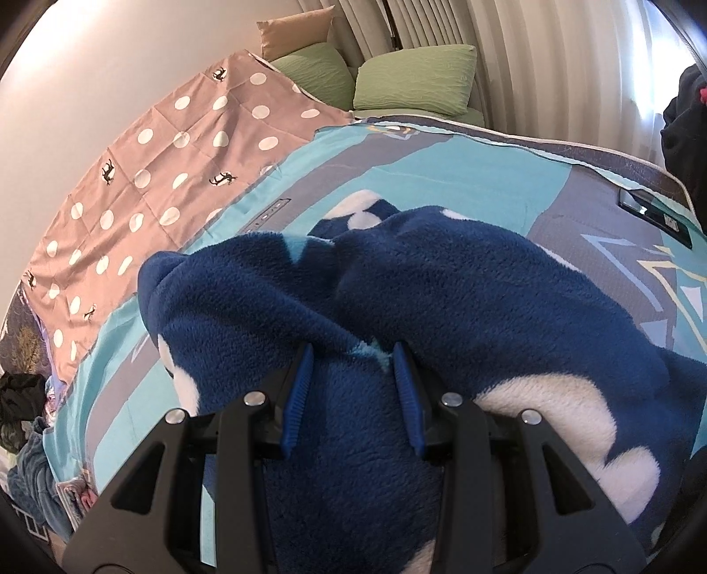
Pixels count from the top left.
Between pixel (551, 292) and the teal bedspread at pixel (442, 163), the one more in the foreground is pixel (551, 292).
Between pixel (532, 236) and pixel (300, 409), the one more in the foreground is pixel (300, 409).
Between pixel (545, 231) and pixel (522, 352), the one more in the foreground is pixel (522, 352).
